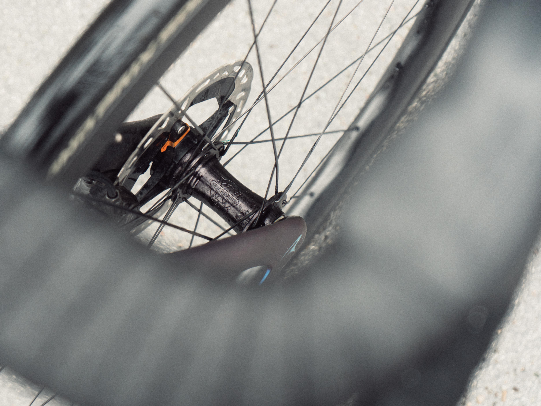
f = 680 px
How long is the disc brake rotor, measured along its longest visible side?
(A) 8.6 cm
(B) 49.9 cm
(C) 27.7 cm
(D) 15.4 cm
D

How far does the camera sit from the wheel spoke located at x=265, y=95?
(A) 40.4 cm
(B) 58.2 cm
B

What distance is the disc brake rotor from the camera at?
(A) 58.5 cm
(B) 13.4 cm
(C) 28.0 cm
A

